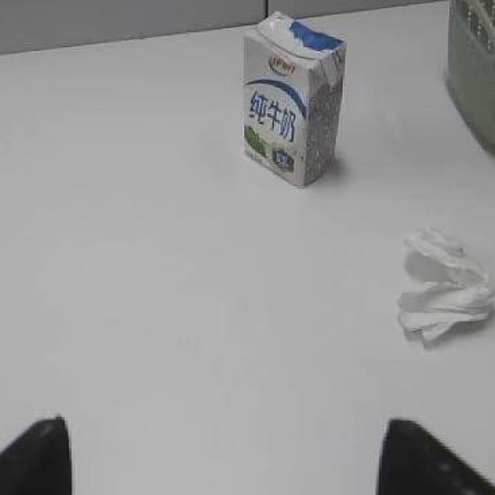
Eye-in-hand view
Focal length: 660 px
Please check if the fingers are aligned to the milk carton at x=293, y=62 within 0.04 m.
no

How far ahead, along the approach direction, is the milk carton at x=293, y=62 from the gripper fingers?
0.348 m more.

